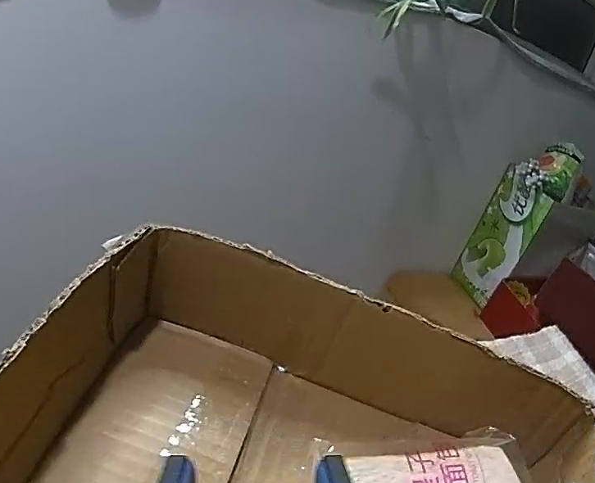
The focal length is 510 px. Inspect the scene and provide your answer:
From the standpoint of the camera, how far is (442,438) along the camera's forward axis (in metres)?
0.25

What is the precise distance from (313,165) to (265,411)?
0.47 m

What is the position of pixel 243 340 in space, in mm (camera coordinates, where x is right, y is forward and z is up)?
(-28, 261, -52)

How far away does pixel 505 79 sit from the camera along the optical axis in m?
0.69

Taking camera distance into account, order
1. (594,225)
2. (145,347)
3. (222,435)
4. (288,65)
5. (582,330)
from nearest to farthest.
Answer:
1. (222,435)
2. (145,347)
3. (288,65)
4. (582,330)
5. (594,225)

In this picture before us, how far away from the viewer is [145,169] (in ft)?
1.91

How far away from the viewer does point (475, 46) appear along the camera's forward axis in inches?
25.21

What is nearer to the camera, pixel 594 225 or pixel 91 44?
pixel 91 44

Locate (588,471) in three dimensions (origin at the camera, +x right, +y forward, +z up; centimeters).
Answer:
(15.3, 20.7, -10.8)

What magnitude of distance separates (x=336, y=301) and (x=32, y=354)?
14.0 centimetres

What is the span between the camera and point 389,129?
0.68m

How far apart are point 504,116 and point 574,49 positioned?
134.0cm

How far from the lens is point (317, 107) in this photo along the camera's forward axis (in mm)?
620

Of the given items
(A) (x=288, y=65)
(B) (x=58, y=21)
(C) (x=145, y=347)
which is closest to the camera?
(C) (x=145, y=347)

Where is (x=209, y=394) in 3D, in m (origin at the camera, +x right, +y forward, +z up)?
(-0.042, 0.233, -0.073)

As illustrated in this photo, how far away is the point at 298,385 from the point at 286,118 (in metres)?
0.42

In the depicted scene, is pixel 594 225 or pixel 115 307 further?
pixel 594 225

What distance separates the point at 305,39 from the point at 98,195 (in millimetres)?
305

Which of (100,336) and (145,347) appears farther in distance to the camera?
(145,347)

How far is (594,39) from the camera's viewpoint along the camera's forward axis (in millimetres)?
1668

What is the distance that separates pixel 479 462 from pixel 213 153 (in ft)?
1.60

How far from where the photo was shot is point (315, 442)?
0.760ft

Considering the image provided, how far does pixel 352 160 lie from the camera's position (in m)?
0.69
